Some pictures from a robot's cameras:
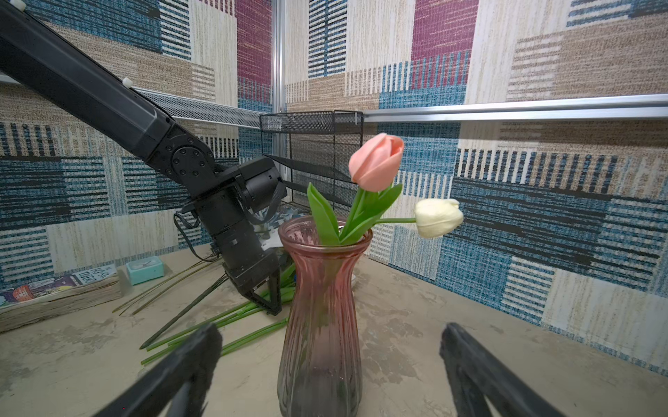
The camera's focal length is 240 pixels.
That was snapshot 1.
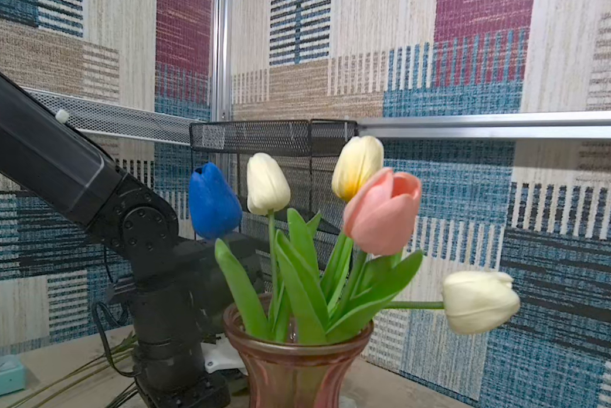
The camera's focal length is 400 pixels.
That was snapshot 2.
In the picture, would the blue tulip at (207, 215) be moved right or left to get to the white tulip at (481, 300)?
right
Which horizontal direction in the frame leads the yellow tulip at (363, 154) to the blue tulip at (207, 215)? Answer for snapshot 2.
left
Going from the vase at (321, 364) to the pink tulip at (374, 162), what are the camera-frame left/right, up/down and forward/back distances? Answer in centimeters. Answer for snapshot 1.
right 4.0 centimetres; up 18.5 centimetres; back 8.7 centimetres
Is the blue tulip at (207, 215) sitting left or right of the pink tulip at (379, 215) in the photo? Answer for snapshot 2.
left
